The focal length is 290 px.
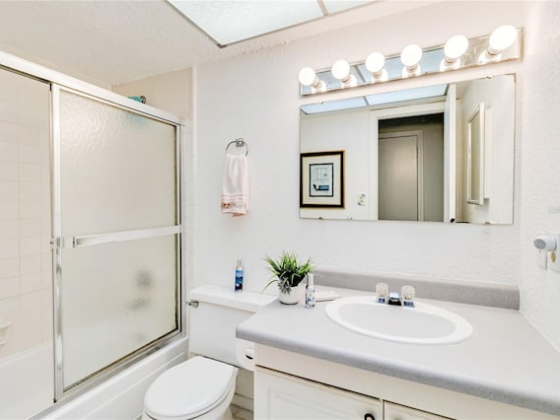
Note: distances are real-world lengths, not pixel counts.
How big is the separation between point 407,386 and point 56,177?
1.55 m

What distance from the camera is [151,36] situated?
1535 mm

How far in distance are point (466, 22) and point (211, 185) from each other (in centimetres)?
151

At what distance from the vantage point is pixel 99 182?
1.46 metres

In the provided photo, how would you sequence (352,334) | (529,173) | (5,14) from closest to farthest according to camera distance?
(352,334) → (529,173) → (5,14)

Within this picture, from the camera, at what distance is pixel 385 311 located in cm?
119

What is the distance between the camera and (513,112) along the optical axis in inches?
47.1

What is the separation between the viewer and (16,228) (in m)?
1.64

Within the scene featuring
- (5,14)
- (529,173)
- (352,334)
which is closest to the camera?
(352,334)

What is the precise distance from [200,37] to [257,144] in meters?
0.64

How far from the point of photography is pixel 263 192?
168 cm

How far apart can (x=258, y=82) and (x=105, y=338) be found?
5.41ft

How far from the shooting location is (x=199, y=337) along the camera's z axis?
1640mm

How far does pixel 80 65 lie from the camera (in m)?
1.84

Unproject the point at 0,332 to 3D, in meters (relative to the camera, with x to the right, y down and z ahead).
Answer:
(-1.57, 0.69, 1.55)

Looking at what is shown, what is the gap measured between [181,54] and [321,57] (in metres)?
0.85

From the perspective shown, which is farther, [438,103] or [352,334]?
[438,103]

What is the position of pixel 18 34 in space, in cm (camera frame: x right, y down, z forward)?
(-139, -93, 147)

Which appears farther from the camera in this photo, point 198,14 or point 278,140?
point 278,140

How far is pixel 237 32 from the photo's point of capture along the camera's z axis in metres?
1.48

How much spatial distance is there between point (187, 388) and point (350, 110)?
1.53 metres

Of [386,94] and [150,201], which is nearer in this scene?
[386,94]

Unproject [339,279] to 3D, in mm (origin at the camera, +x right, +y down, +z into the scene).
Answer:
(291, 342, 1436)
